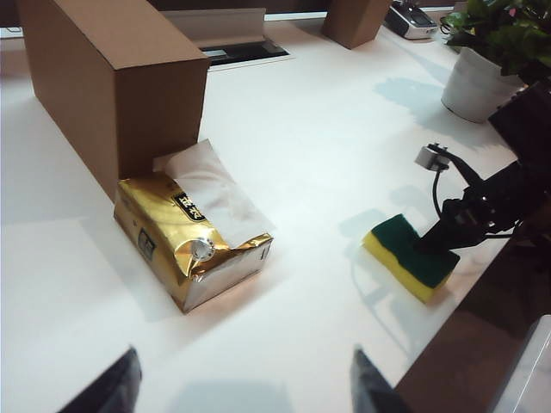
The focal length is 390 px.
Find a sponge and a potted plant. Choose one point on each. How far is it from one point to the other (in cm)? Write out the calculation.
Sponge: pixel (411, 255), depth: about 48.2 cm
Potted plant: pixel (491, 52), depth: about 77.3 cm
Difference in the image plane: about 44.5 cm
Depth difference = 77.3 - 48.2 = 29.1 cm
Straight-line distance = sqrt(difference in the image plane^2 + depth difference^2) = sqrt(44.5^2 + 29.1^2) = 53.2 cm
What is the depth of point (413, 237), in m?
0.51
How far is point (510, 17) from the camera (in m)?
0.73
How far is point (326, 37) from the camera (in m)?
1.00
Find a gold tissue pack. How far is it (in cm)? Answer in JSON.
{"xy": [192, 249], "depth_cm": 35.1}
